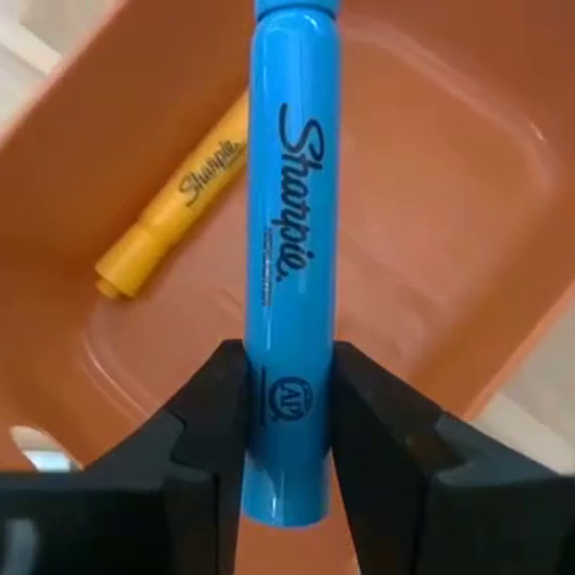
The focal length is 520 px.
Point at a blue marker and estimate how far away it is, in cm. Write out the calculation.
Location: (288, 238)
Edge pixels: (248, 262), (334, 264)
Apparent size = sqrt((334 - 248)^2 + (264 - 262)^2) = 86 px
Physical size ≈ 1.6 cm
Depth = focal length * physical size / apparent size = 520 * 1.6 / 86 = 9.7 cm
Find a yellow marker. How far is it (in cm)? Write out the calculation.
Location: (171, 200)
Edge pixels: (165, 185), (200, 215)
Apparent size = sqrt((200 - 165)^2 + (215 - 185)^2) = 46 px
Physical size ≈ 1.7 cm
Depth = focal length * physical size / apparent size = 520 * 1.7 / 46 = 19.2 cm
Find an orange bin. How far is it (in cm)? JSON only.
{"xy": [499, 208], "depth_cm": 19.2}
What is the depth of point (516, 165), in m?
0.193
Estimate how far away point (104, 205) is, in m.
0.182
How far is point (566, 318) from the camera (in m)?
0.185
